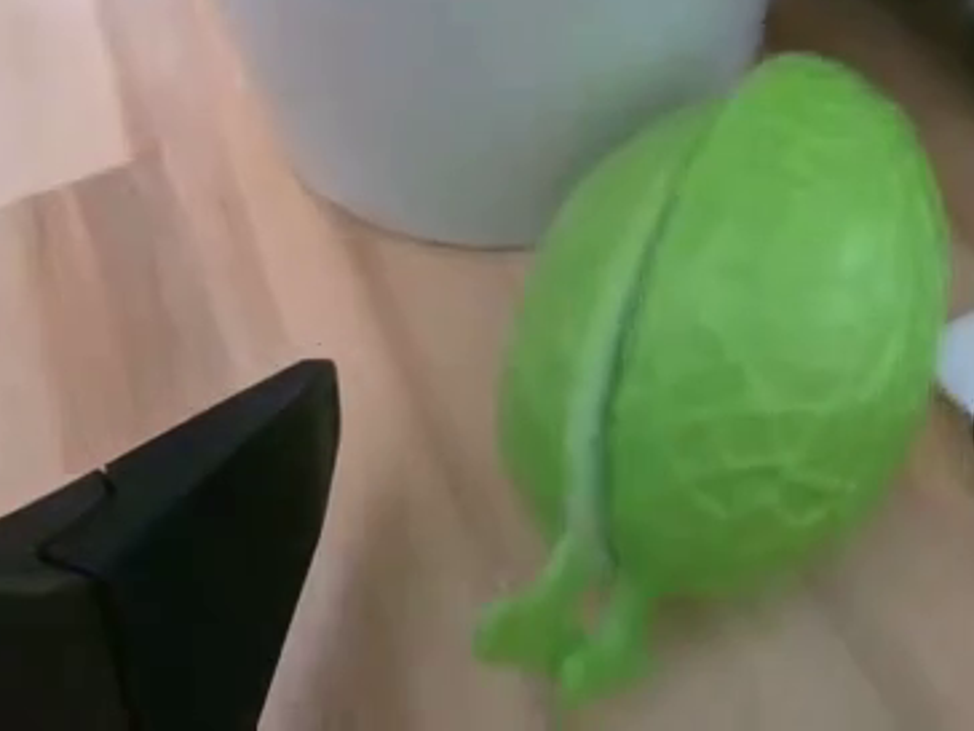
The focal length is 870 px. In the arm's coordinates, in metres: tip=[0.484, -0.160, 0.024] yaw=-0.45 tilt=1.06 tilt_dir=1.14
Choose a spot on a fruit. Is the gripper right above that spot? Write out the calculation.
Fruit: pixel (726, 370)
Spot straight below the gripper: (655, 404)
Offset right in the image ≈ 0.007 m
Offset up in the image ≈ -0.009 m, ignoring height (the point only appears above the landing spot because of the viewpoint)
Image right, in the arm's axes = (cos(yaw), sin(yaw)) = (cos(-0.45), sin(-0.45)) = (0.900, -0.435)
Image up, in the arm's axes = (-sin(yaw), cos(yaw)) = (0.435, 0.900)
Move = offset right · image right + offset up · image up = 0.007 · (0.900, -0.435) + (-0.009) · (0.435, 0.900) = (0.002, -0.011) m
Goal = tip + move = (0.484, -0.160) + (0.002, -0.011) = (0.486, -0.171) m
Length of the move = √(0.002² + (-0.011)²) = 0.011 m
Lined up (within 0.02 m)? 0.011 < 0.02, so yes
